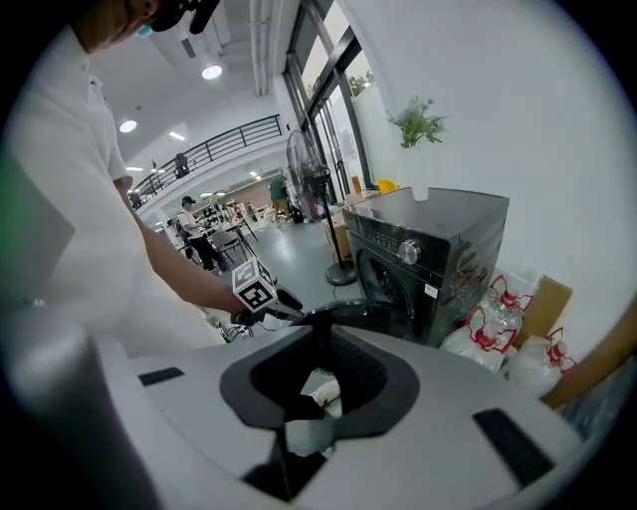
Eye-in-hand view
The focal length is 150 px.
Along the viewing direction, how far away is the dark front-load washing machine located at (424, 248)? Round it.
~32 cm.
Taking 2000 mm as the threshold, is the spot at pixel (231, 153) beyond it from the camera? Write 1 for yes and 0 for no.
1
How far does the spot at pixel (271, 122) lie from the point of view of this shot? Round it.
~390 cm.
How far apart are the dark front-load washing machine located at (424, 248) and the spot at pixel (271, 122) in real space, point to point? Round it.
~596 cm.
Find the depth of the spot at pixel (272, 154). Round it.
~439 cm.
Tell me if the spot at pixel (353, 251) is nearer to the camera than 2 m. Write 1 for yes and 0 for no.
1
